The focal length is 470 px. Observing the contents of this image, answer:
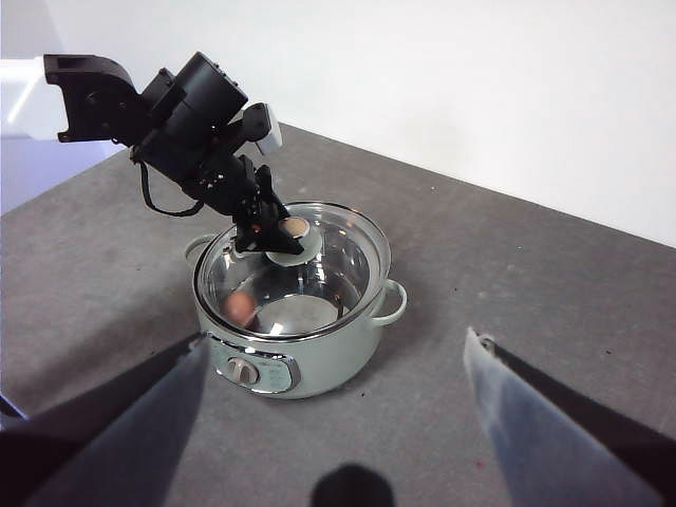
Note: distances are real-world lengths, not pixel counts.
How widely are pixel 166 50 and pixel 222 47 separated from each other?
0.637 feet

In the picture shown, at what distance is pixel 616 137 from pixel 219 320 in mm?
673

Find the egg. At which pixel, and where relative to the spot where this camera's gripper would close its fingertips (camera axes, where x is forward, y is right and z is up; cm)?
(241,306), offset (48.5, -13.7, -4.5)

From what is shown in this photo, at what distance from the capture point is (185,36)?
1.131 m

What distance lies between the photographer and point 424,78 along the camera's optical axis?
0.889 meters

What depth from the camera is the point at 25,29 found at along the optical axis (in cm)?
116.7

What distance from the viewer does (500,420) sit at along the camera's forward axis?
111mm

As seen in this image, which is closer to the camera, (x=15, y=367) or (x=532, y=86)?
(x=15, y=367)

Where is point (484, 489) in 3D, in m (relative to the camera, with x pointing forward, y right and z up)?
(0.530, 0.152, -0.263)

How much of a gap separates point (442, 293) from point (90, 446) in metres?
0.691

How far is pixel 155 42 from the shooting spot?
119.6 cm

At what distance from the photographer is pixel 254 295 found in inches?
26.22

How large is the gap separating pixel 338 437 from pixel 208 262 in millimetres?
269

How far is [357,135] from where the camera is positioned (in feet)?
3.430

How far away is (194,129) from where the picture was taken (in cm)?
42.5

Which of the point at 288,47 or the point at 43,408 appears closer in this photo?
the point at 43,408

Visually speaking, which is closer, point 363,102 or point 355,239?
point 355,239

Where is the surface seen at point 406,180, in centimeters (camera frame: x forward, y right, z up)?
(96.0, 12.0, 14.6)
